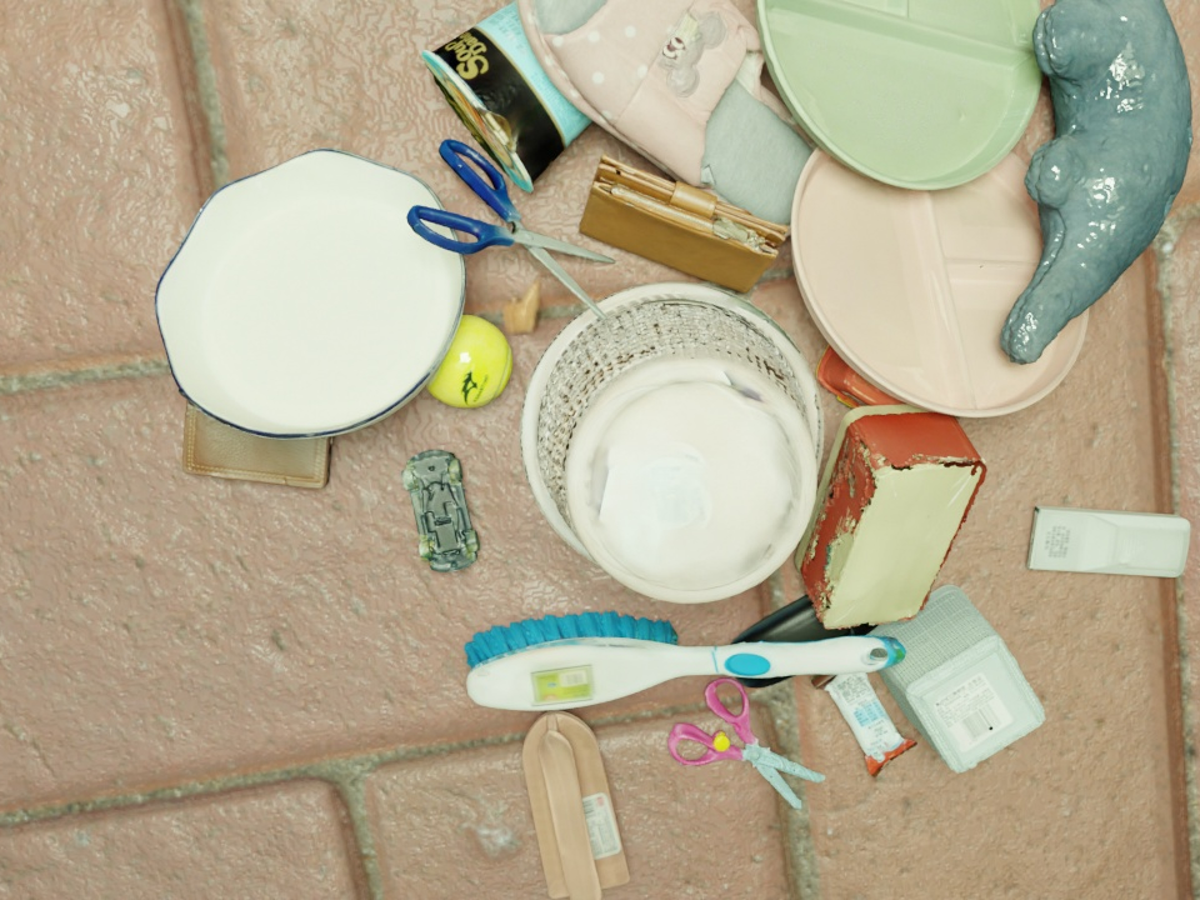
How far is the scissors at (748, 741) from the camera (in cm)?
90.0
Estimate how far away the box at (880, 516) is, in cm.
79.7
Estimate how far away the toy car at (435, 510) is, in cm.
83.7
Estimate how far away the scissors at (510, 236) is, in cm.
77.3
